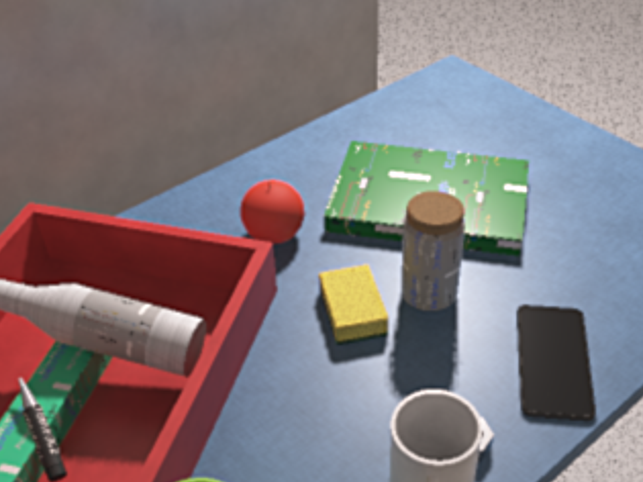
range to the jar near column 431, row 250:
84.9 centimeters.
the bottle near column 103, row 323 range from camera:
79.7 centimeters.
pixel column 546, row 190 or the sponge near column 354, row 305 farther away:
Pixel column 546, row 190.
distance the bottle near column 103, row 323 to the jar near column 431, row 250:
34.0 centimeters.
pixel column 439, row 252-pixel column 348, row 201 closer to camera:
Pixel column 439, row 252.
spatial distance pixel column 472, row 254 to pixel column 439, row 252:
14.9 centimeters.
